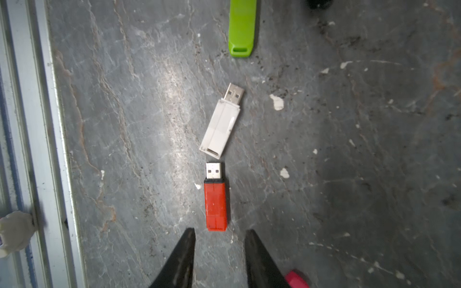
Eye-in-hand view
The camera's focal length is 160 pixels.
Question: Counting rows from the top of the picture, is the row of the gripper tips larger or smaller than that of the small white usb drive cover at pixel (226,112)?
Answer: The row number is larger for the gripper tips.

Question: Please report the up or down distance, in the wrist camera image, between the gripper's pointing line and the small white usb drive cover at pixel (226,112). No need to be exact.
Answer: 0.05 m up in the wrist view.

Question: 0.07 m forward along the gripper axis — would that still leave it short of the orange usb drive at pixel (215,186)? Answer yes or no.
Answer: No

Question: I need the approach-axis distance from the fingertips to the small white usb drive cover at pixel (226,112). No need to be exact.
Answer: Approximately 0.06 m.

